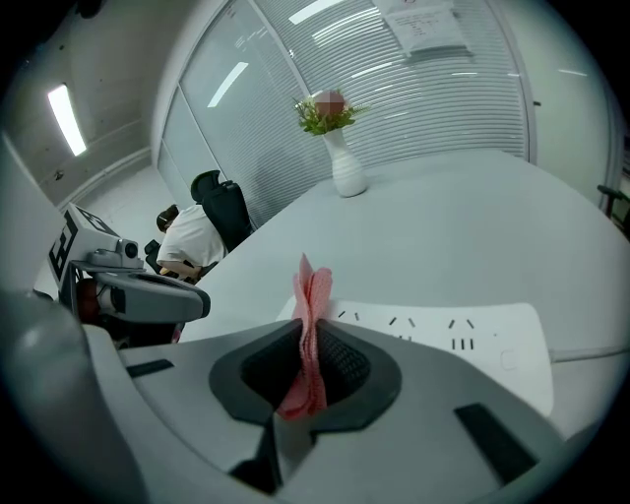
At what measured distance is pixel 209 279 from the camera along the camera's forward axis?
39.3cm

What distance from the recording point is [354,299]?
0.164 meters

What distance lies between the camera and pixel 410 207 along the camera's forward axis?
265mm

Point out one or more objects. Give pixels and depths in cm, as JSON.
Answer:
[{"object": "cloth", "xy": [316, 296], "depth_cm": 10.3}]

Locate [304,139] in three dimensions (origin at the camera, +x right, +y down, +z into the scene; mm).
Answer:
(-47, -681, 808)

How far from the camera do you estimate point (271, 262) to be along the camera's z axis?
1.046ft

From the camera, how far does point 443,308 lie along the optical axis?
87 mm

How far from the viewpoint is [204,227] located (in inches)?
33.84

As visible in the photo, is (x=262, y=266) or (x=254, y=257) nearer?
(x=262, y=266)

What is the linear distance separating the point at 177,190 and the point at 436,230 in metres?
3.431

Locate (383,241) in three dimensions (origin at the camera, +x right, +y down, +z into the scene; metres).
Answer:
(0.112, -0.010, 0.222)

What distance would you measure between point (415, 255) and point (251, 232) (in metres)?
1.146

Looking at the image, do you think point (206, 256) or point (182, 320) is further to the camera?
point (206, 256)

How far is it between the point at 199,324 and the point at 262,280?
0.164 meters

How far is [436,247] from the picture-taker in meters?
0.165

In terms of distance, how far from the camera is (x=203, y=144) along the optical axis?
1168 mm

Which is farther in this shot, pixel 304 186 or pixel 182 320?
pixel 304 186

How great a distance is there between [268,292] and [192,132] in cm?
202.6
